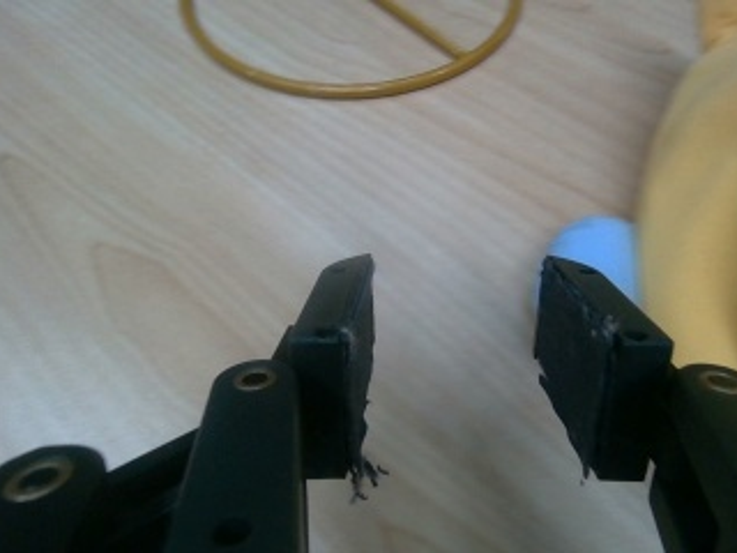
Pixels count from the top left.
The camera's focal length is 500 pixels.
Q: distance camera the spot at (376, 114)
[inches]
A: About 7.8 in.
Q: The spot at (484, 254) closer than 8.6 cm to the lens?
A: no
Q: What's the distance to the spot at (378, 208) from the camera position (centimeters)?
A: About 17.5 cm from the camera.
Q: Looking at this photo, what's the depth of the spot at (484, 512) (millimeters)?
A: 127 mm, roughly.
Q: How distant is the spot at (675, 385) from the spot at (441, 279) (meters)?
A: The distance is about 0.098 m.
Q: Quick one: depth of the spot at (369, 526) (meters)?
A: Around 0.127 m.
